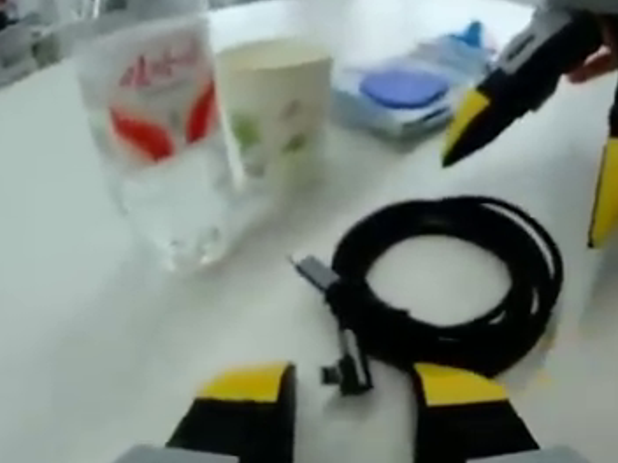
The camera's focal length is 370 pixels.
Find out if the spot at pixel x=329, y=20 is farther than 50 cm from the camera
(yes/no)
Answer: Yes
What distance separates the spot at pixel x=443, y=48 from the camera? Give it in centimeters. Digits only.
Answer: 41.1
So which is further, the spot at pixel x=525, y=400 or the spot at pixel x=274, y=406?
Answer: spot at pixel x=525, y=400
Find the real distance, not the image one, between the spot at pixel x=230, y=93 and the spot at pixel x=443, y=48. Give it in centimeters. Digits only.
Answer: 34.8
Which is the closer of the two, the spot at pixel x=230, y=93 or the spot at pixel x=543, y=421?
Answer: spot at pixel x=543, y=421
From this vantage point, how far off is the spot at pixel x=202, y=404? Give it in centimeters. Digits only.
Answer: 8.4
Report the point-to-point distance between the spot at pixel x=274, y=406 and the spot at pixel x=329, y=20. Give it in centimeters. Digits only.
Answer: 78.5
